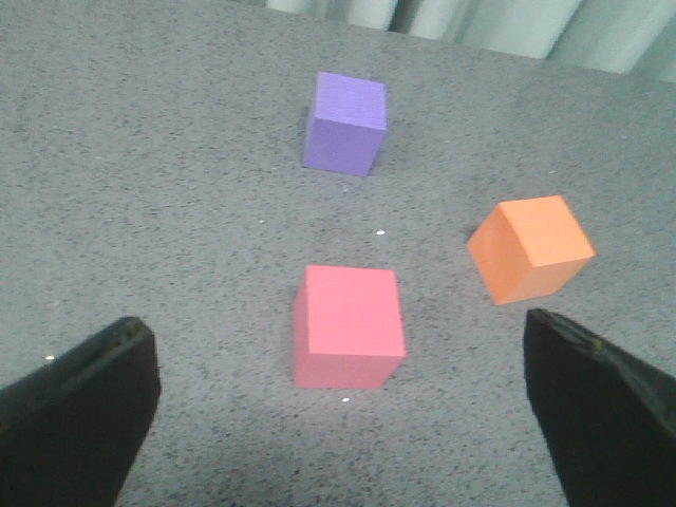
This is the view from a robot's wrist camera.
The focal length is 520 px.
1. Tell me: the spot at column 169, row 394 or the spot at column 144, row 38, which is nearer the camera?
the spot at column 169, row 394
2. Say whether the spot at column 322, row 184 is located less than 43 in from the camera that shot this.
yes
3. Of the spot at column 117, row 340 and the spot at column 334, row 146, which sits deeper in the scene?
the spot at column 334, row 146
